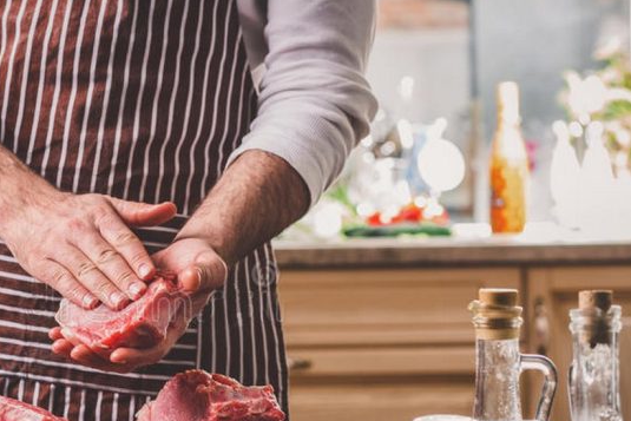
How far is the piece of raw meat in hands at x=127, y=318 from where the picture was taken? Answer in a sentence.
That's 1.55 m.
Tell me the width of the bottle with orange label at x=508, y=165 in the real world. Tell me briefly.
Somewhere near 0.06 m.
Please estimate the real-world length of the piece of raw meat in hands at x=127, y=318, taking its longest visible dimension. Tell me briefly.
Looks like 0.10 m.
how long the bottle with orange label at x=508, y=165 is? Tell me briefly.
Around 0.23 m long.
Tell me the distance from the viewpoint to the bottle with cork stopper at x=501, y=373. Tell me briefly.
Around 1.39 m.
